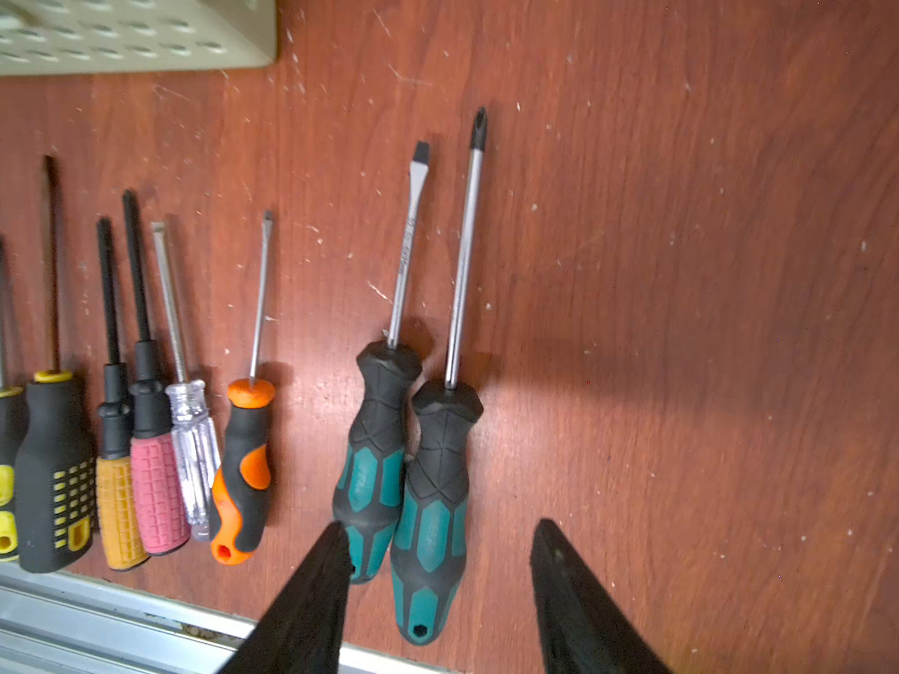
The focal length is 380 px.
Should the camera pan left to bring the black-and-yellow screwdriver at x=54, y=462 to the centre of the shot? yes
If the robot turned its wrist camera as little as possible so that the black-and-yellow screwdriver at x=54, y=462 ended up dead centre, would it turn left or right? left
